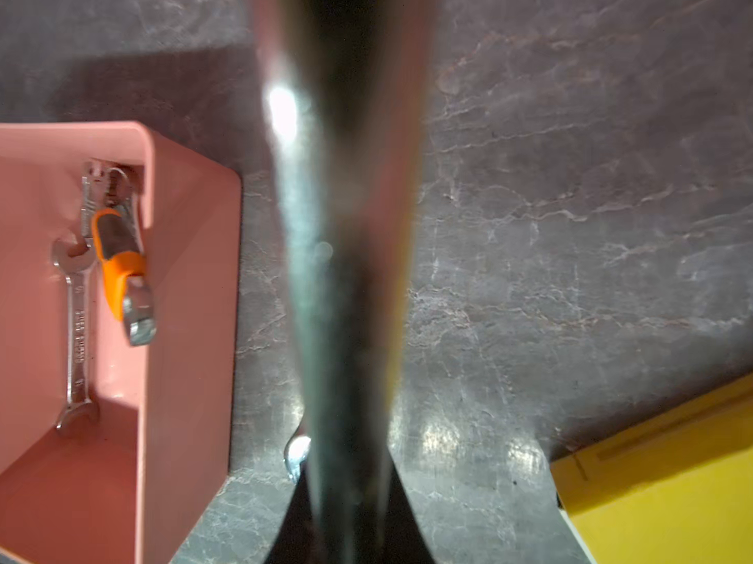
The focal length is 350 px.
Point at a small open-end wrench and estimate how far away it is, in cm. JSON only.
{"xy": [75, 266], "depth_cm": 26.5}
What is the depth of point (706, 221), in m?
0.166
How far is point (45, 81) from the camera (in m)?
0.293
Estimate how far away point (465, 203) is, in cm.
19.7
